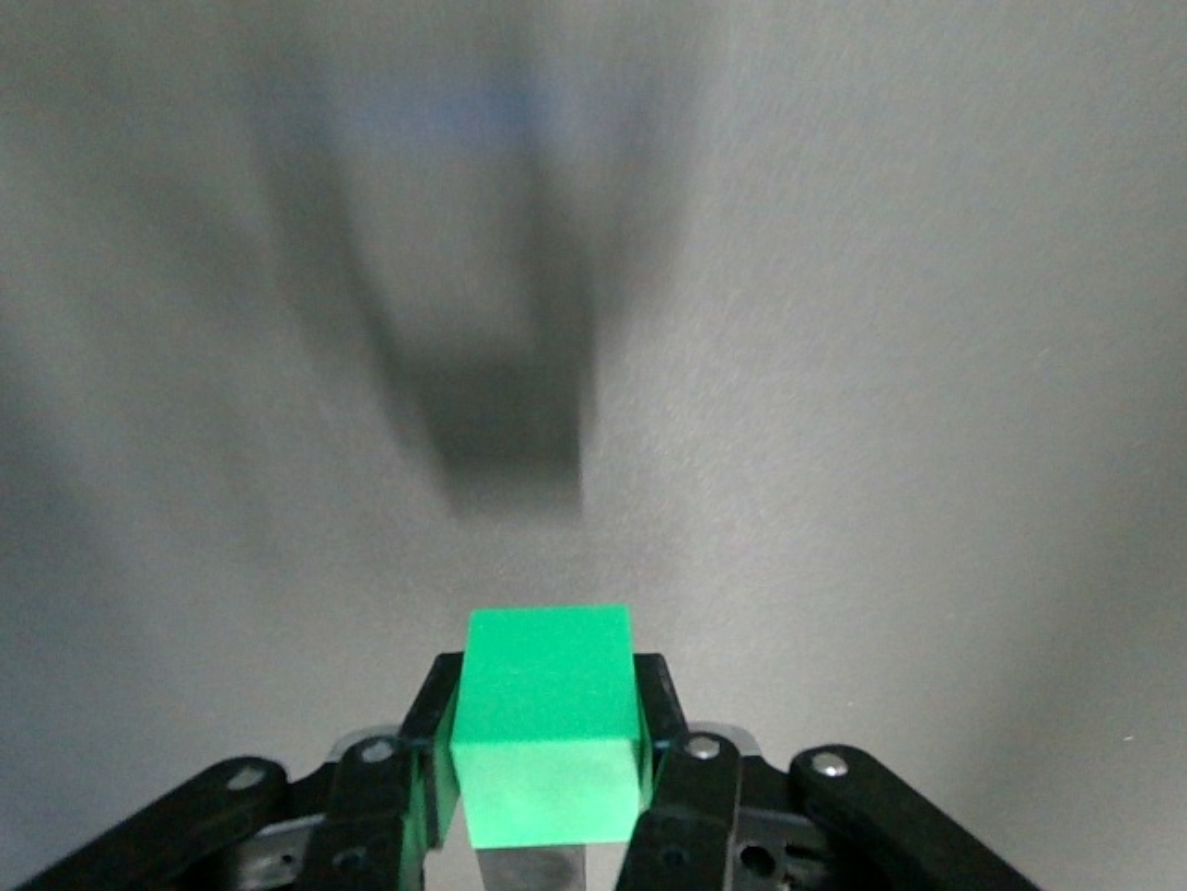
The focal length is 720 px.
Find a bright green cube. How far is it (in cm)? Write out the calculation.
Pixel: (546, 728)
Endpoints: (541, 610), (549, 843)
Span in pixels = √((549 − 541)² + (843 − 610)²) = 233 px
Actual span ≈ 4.5 cm
Distance = focal length × actual span ÷ span in pixels = 720 × 4.5 ÷ 233 = 13.9 cm
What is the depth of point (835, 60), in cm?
14.6
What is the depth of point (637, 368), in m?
0.182
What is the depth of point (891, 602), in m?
0.231
